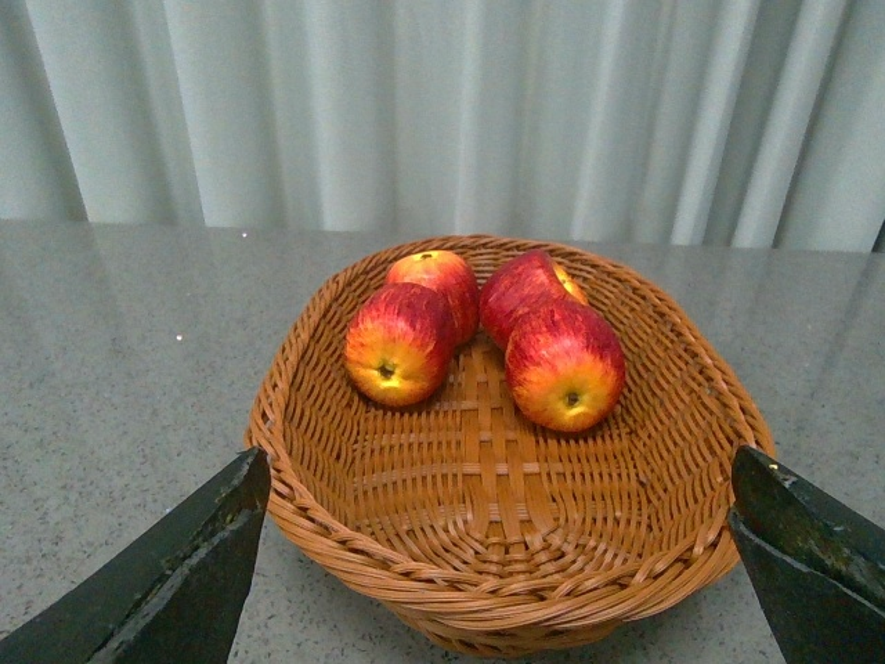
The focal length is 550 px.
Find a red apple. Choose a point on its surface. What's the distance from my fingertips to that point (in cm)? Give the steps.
Where the fingertips would meet: pixel (490, 457), depth ≈ 10.2 cm
Red apple: pixel (440, 270), depth ≈ 36.3 cm
Ahead = object depth − fingertip depth = 36.3 − 10.2 = 26.1 cm
Right of the fingertips ≈ -1.0 cm
Down from the fingertips ≈ -6.7 cm
Straight-line distance = √(ahead² + right² + down²) = √(26.1² + (-1.0)² + (-6.7)²) = 27.0 cm
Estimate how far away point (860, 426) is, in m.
0.351
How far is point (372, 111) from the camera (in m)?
0.606
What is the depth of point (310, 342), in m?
0.308
